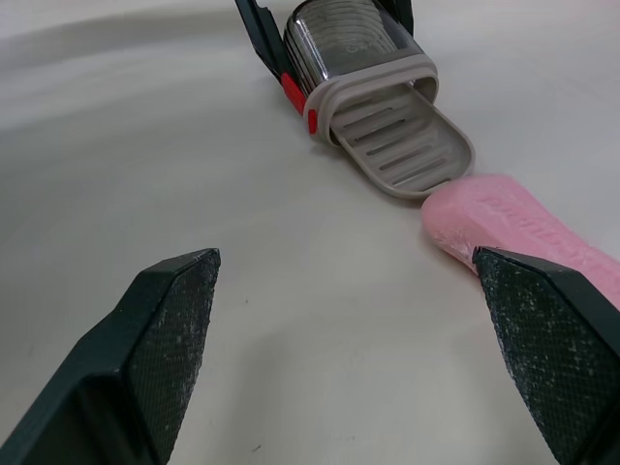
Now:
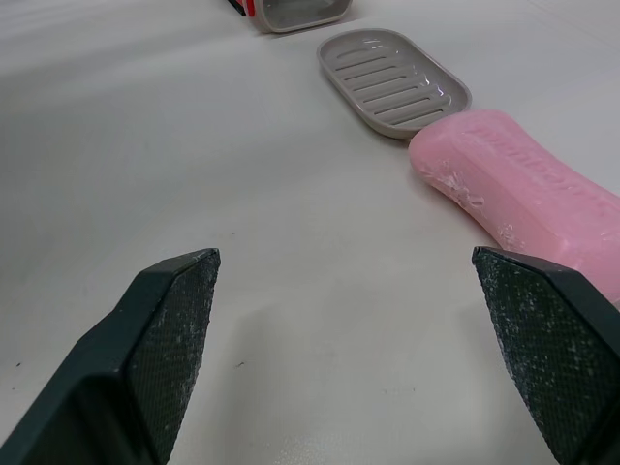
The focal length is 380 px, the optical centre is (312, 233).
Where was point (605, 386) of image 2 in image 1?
on the gripper
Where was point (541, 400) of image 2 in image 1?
on the gripper
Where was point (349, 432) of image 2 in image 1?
out of view
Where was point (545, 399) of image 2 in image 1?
on the gripper
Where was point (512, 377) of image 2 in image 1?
on the gripper
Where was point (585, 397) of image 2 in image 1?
on the gripper
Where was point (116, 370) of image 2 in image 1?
on the gripper
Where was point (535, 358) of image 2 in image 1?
on the gripper
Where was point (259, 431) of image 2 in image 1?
out of view
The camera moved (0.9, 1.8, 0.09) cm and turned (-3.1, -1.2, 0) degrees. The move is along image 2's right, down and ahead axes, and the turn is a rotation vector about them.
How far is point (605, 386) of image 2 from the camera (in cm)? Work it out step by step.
Match in image 1: it moves with the camera, so can't triangulate
Depth by eye ≈ 5.9 cm
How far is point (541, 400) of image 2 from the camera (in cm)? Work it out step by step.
Match in image 1: it moves with the camera, so can't triangulate
Depth by eye ≈ 7.3 cm
